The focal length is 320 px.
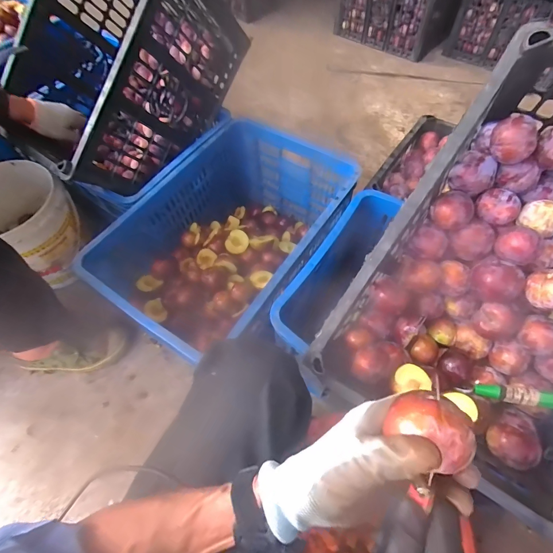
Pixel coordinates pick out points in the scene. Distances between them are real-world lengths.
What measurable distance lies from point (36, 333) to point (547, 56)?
0.992 meters

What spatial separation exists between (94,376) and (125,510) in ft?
2.119

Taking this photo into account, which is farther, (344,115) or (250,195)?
(344,115)

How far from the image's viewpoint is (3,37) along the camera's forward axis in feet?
4.558

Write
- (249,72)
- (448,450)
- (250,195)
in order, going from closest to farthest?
(448,450)
(250,195)
(249,72)

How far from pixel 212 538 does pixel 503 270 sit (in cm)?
47.0

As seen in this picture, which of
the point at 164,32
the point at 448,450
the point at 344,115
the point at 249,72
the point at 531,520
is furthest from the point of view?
the point at 249,72

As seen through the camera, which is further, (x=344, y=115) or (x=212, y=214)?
(x=344, y=115)

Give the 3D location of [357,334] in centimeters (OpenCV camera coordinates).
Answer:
(13.0, 9.4, 52.2)

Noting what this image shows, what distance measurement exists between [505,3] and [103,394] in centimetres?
210.5

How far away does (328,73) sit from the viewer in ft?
5.093

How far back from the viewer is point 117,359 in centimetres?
85.7

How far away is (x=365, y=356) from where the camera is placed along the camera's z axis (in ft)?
1.491

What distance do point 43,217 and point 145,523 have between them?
2.568 feet

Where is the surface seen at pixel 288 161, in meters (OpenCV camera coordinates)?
(0.031, -0.302, 0.849)

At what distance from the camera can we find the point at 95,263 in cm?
68.0

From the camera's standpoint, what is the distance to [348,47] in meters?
1.710

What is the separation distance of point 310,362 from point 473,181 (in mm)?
361

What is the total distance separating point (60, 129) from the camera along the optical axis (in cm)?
84.2

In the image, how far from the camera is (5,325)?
63.5 cm

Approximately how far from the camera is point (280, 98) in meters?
1.418

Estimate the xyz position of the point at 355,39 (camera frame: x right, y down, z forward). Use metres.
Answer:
(0.434, -1.302, 1.782)

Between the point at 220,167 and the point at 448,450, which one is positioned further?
the point at 220,167
